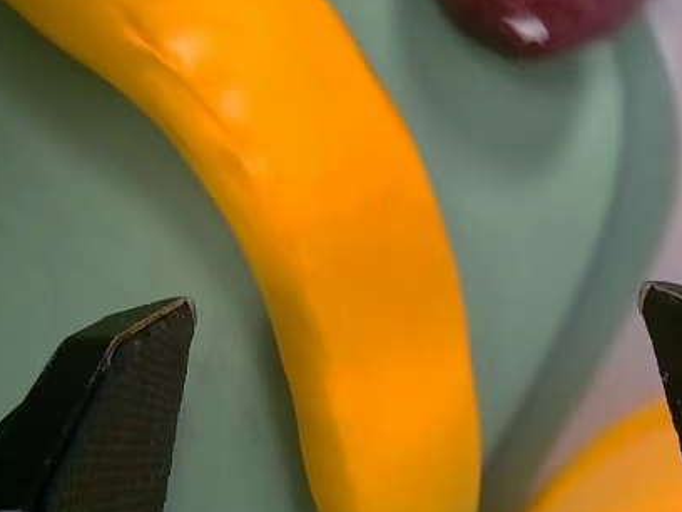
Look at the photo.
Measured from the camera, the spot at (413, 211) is 119 millimeters away.
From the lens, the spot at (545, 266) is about 174 millimeters away.
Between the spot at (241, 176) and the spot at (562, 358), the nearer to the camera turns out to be the spot at (241, 176).
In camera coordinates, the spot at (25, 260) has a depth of 119 millimeters.
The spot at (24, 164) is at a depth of 121 millimeters.
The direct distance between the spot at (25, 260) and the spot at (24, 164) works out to 17 millimeters.
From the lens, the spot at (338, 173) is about 112 millimeters away.
